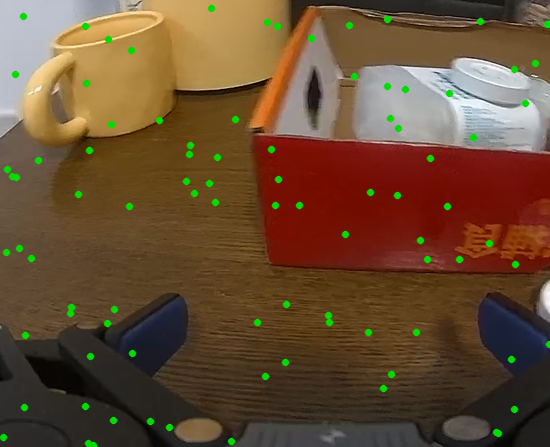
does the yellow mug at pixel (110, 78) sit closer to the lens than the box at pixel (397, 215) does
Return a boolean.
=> false
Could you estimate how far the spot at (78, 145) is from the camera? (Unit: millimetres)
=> 330mm
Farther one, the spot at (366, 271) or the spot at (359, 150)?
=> the spot at (366, 271)
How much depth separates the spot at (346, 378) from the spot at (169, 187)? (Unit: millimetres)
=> 111mm
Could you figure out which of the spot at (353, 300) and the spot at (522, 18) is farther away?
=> the spot at (522, 18)
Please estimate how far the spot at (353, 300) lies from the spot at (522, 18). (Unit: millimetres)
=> 409mm
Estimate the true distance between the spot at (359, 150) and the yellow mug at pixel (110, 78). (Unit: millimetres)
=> 222mm
